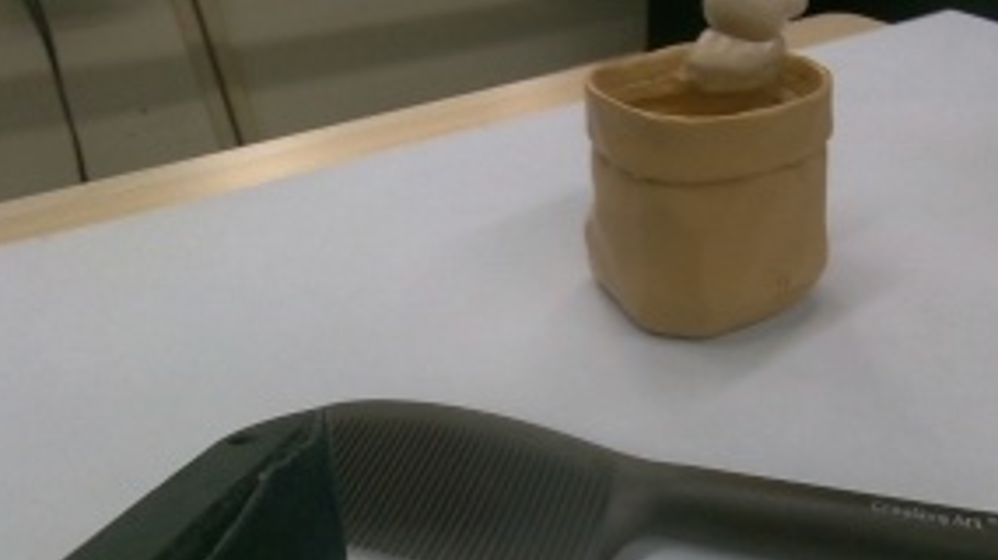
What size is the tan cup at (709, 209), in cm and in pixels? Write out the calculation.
Real size ≈ 8.3 cm
Opposite edges: (709, 96), (709, 334)
Size in the image = 334 - 96 = 238 px
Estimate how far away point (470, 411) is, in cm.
22.2
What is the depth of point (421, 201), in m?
0.335
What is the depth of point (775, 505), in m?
0.186
